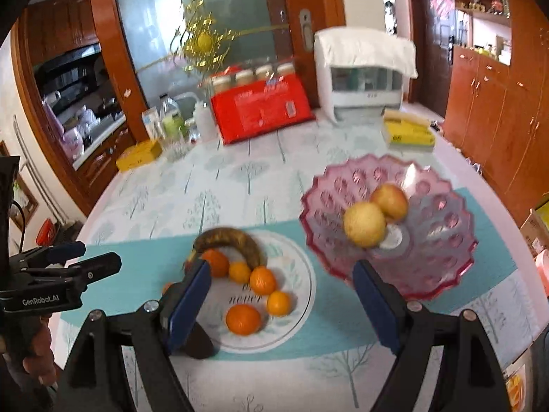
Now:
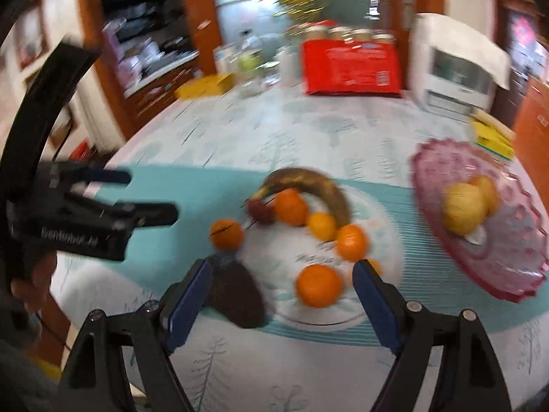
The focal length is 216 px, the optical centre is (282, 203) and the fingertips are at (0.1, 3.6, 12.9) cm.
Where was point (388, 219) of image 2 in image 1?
[299, 250]
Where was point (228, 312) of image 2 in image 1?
[186, 350]
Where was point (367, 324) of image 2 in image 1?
[291, 341]
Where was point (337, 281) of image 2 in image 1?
[257, 313]
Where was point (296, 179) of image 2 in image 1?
[216, 238]
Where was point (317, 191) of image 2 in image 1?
[233, 244]
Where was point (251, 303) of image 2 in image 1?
[201, 340]
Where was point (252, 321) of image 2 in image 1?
[205, 353]
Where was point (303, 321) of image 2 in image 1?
[242, 347]
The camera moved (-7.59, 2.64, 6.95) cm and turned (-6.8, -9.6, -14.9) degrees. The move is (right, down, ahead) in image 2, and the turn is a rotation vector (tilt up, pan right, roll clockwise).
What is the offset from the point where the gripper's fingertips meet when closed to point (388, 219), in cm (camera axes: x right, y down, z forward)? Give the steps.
In image 1: (299, 250)
Lens distortion: too large to triangulate
Estimated depth ≈ 26.5 cm
Right of the camera ≈ 14.3 cm
Down from the camera ≈ 2.2 cm
Offset = (right, down, depth) - fingertips = (14.3, 2.2, 26.5) - (0.1, 3.6, 12.9) = (14.2, -1.4, 13.6) cm
Would the fingertips close on that exact spot? no
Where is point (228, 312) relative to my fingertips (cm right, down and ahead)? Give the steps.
In image 1: (186, 350)
Lens distortion: too large to triangulate
Estimated depth ≈ 17.3 cm
Right of the camera ≈ -4.8 cm
Down from the camera ≈ 9.8 cm
Offset = (right, down, depth) - fingertips = (-4.8, 9.8, 17.3) - (0.1, 3.6, 12.9) = (-4.9, 6.2, 4.4) cm
Would the fingertips close on that exact spot? no
